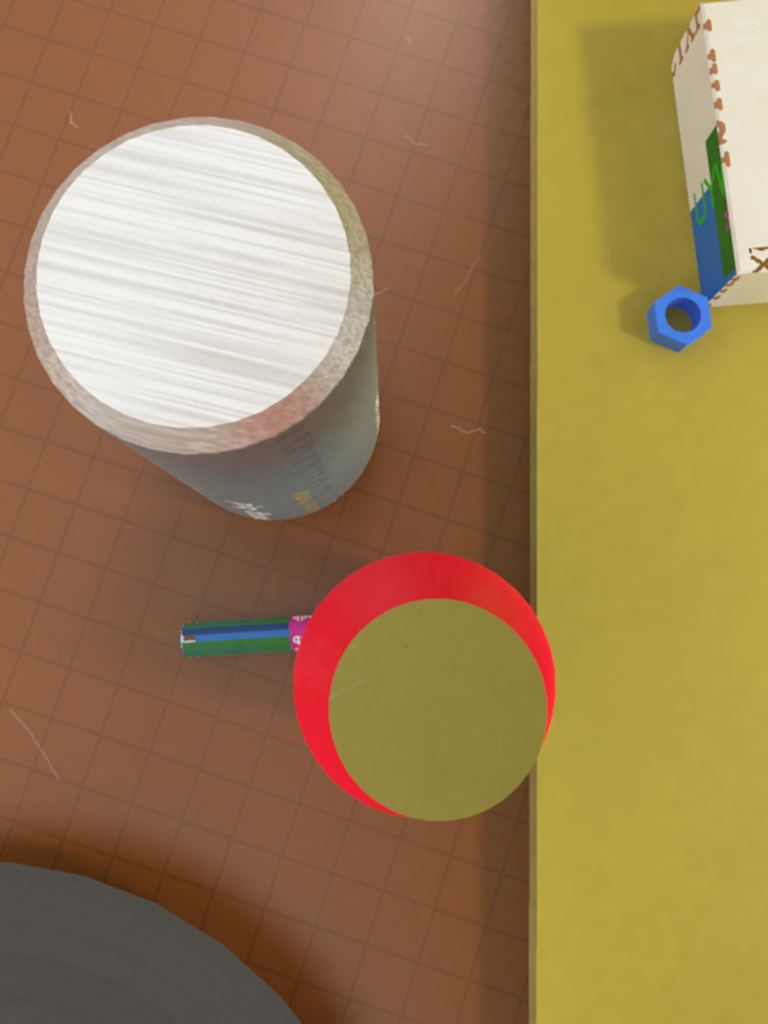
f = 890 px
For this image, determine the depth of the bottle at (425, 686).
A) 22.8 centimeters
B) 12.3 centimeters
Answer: B
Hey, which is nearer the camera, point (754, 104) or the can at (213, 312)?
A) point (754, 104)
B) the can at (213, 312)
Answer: B
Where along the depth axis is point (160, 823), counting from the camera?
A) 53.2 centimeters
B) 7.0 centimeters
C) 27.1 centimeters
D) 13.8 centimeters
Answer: C
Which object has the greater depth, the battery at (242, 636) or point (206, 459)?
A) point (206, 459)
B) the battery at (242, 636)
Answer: B
